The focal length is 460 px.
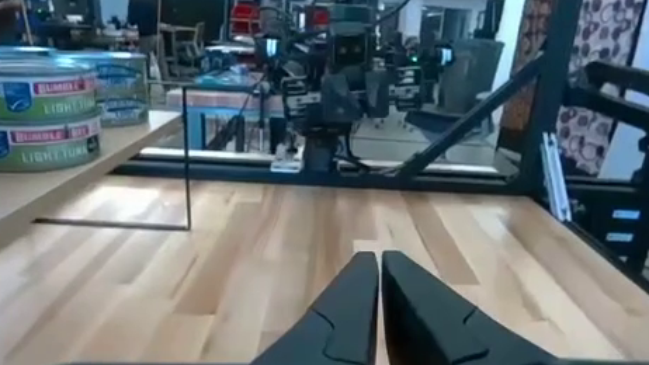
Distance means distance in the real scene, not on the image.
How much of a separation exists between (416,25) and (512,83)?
3.368 metres

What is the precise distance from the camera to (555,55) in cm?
68.6

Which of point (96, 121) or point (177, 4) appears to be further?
point (177, 4)

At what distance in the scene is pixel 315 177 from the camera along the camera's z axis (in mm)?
762

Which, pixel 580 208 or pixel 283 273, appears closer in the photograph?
pixel 283 273

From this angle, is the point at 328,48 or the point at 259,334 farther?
the point at 328,48

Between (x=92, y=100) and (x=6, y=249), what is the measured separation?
0.947 feet

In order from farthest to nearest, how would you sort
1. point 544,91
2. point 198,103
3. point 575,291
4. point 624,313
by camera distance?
point 198,103, point 544,91, point 575,291, point 624,313

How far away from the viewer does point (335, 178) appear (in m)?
0.760

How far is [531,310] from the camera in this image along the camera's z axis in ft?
1.410

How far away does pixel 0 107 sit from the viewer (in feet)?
0.927

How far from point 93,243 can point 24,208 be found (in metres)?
0.298

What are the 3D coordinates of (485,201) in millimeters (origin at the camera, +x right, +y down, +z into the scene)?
(261, 31, 729)

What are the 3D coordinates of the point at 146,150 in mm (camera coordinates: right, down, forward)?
(-322, -57, 840)

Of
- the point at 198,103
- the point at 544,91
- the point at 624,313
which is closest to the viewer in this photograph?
the point at 624,313

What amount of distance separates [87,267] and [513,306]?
0.433 m

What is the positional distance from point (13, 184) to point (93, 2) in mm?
4454

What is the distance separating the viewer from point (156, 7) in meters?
3.989

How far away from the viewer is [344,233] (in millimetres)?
585

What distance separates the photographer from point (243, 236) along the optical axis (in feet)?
1.845

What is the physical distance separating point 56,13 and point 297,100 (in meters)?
4.395

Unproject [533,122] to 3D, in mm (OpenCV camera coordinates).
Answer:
(335, -96, 718)

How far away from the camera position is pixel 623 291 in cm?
47.2
